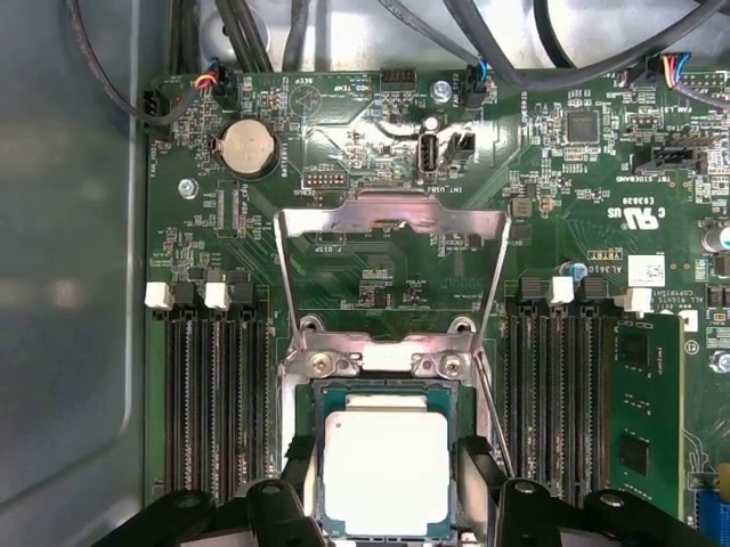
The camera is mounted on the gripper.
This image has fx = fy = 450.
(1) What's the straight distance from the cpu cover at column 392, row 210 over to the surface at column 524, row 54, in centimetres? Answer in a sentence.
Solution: Measured in 3D, the distance from the cpu cover at column 392, row 210 to the surface at column 524, row 54 is 8.5 cm.
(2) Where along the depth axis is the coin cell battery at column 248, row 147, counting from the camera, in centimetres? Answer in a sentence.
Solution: The coin cell battery at column 248, row 147 is at a depth of 16.3 cm.
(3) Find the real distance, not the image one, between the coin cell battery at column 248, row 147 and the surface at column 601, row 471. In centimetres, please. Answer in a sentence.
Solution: A straight line from the coin cell battery at column 248, row 147 to the surface at column 601, row 471 would be 17.0 cm long.
